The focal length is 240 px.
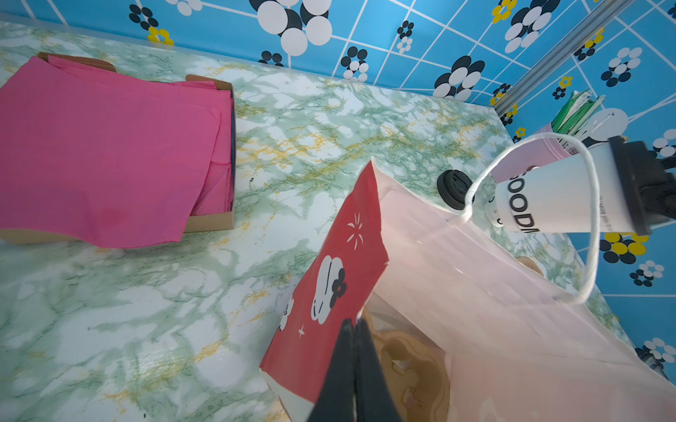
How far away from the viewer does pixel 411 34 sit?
0.553 m

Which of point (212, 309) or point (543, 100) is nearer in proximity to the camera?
point (212, 309)

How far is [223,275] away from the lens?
0.304 metres

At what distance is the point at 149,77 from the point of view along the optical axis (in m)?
0.380

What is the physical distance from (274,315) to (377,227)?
269mm

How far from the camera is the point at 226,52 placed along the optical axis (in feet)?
1.589

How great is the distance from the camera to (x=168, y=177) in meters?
0.289

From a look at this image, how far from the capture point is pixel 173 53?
1.368 ft

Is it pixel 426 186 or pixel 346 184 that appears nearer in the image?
pixel 346 184

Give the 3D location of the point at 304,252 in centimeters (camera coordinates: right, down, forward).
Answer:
(-7.2, 8.0, 35.6)

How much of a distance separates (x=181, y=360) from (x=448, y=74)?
79.5 centimetres

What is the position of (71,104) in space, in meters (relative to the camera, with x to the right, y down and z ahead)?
(-0.335, -0.100, 0.281)

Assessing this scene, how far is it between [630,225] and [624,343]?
99 mm

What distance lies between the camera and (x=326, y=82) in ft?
1.771

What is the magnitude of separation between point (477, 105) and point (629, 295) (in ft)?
1.996

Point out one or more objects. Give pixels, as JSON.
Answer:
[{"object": "takeout coffee", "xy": [556, 197]}]

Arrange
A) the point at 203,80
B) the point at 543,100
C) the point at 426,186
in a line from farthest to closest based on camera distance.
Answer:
the point at 543,100 > the point at 426,186 > the point at 203,80

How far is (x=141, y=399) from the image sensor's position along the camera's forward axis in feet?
0.766
